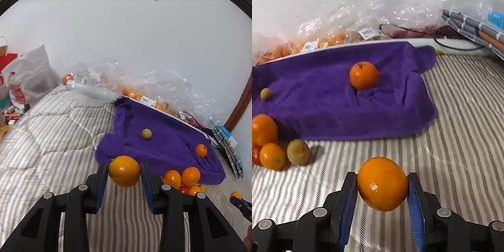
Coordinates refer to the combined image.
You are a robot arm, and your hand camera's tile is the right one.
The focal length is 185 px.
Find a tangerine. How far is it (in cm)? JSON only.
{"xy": [364, 75], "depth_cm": 24.7}
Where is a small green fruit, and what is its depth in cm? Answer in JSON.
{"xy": [265, 94], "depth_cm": 28.7}
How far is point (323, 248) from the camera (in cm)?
5.9
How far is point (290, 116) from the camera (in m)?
0.196
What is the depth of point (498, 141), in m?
0.179
